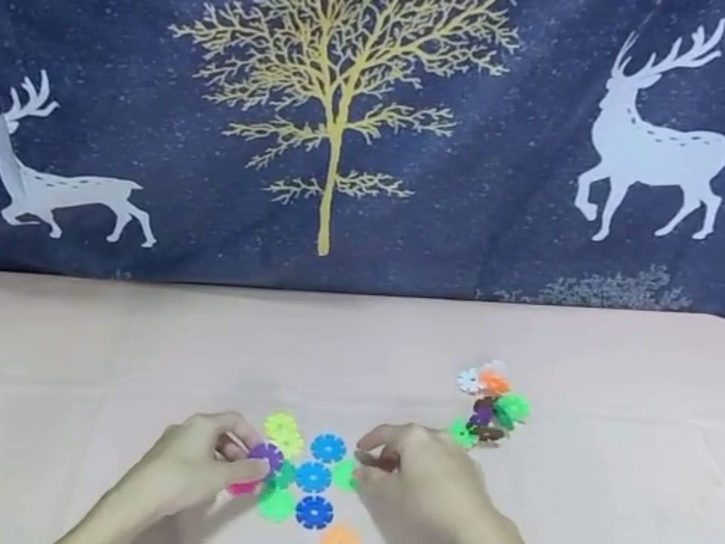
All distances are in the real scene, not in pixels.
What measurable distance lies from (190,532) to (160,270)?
342mm

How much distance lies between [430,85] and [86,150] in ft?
1.054

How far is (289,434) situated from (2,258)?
42.8cm

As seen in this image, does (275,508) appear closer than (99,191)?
Yes

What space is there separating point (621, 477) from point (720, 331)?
0.295 m

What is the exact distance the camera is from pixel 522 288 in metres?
0.799

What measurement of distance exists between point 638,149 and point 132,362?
0.567 metres

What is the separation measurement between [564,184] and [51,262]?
582 mm

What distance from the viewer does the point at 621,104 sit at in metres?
0.657

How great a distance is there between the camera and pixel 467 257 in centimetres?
75.2

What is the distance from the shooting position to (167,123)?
586mm

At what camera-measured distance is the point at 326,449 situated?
61.1cm

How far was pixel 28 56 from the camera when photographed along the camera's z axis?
21.00 inches

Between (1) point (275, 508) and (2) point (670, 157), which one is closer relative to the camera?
(1) point (275, 508)

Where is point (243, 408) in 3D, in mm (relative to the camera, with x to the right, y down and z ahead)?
(-118, 150, 639)

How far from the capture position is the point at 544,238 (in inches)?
29.79

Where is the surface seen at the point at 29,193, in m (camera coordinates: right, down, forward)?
(-0.328, -0.086, 0.623)

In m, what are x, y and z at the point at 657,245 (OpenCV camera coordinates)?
(0.323, -0.032, 0.761)

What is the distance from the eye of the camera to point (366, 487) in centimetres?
56.2

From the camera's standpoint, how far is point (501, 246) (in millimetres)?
759
